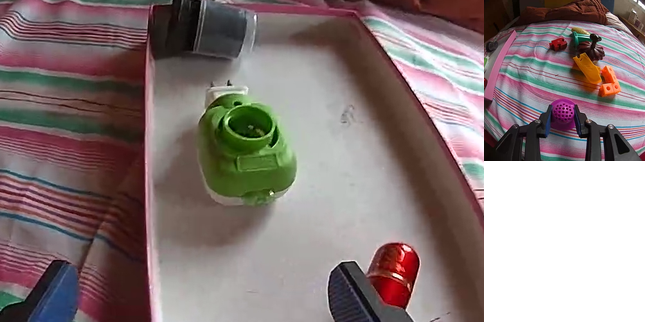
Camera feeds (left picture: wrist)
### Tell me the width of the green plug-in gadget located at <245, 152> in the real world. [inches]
1.9

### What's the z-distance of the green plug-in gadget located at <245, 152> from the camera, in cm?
20.2

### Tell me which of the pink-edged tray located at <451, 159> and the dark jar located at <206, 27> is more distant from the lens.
dark jar

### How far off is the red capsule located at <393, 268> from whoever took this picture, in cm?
16.8

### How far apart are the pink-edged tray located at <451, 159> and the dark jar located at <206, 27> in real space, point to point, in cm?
19.5

